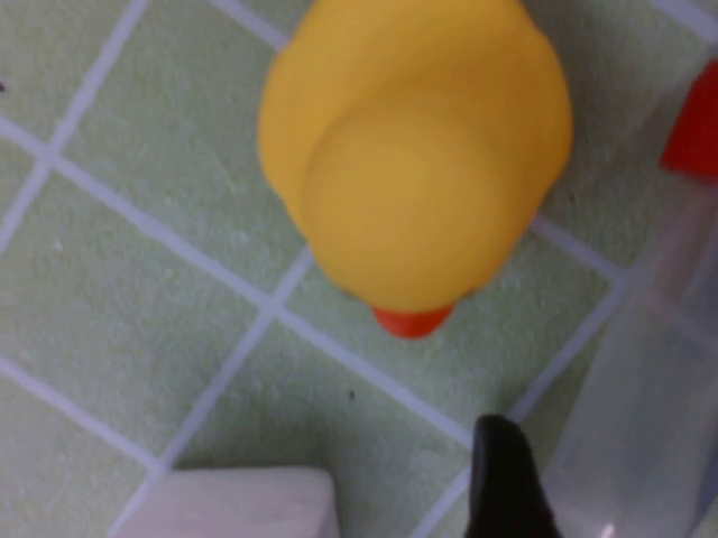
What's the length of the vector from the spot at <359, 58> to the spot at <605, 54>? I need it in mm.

57

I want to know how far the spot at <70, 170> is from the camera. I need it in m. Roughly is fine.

0.15

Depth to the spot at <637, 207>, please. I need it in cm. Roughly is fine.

14

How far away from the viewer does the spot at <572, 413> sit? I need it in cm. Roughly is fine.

14

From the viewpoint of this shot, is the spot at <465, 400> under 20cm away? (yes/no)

yes

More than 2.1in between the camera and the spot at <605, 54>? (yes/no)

yes

